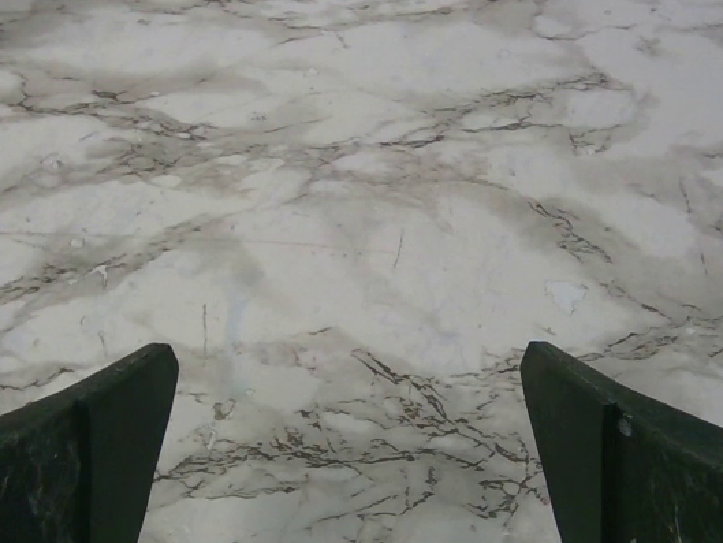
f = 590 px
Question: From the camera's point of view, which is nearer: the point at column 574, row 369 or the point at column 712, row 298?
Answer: point at column 574, row 369

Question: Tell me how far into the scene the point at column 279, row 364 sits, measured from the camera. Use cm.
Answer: 21.9

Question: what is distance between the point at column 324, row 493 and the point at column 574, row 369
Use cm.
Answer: 10.8

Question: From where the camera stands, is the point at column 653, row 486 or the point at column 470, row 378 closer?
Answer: point at column 653, row 486

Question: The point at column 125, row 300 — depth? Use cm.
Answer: 23.5

